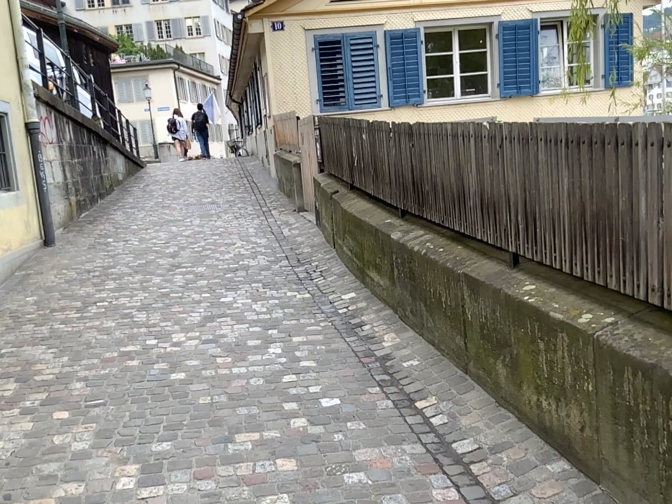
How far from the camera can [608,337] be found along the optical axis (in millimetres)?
2539

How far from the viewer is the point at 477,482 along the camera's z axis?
2.88 m

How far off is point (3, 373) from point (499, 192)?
2914 mm

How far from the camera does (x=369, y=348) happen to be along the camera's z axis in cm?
448

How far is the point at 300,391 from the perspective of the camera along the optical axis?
3.89 meters

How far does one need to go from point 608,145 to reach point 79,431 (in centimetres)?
256

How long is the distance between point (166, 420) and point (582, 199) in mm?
2108

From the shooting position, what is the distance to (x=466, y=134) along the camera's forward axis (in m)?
3.92

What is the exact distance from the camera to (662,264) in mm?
2405

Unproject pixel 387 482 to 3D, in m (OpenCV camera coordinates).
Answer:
(0.20, 0.89, 2.93)

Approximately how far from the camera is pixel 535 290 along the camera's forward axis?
10.2ft

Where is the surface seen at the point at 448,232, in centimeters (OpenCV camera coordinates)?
(63, -11, 430)

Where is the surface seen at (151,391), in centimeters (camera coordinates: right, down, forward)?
(-95, 72, 397)

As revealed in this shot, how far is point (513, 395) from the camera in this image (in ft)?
10.9

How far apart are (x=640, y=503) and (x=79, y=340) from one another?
3620mm

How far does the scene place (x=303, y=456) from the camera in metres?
3.18
